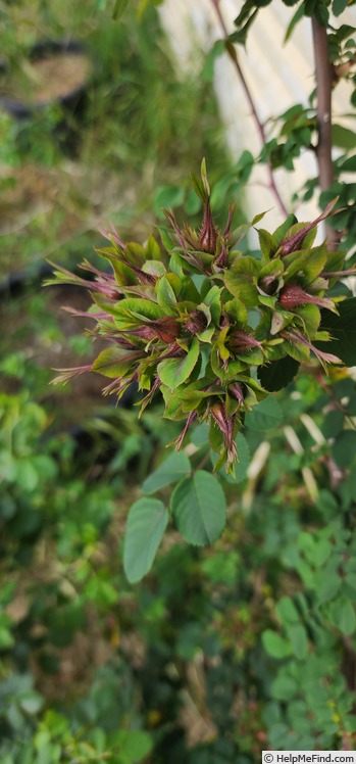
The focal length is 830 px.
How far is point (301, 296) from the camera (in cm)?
20.9
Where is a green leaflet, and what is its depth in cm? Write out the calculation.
Location: (143, 536)
Edge pixels: (132, 582), (152, 498)
Span in the image = sqrt((152 - 132)**2 + (582 - 498)**2) = 86 px
Physical span ~ 2.9 cm
Distance = focal length * physical span / span in the image = 830 * 2.9 / 86 = 28.0 cm
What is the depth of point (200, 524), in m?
0.271
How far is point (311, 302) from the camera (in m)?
0.209
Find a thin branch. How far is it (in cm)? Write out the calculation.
Location: (323, 114)
Edge pixels: (315, 18), (332, 247)
Span in the image = sqrt((332 - 315)**2 + (247 - 18)**2) = 230 px
Physical span ~ 7.3 cm
Distance = focal length * physical span / span in the image = 830 * 7.3 / 230 = 26.3 cm
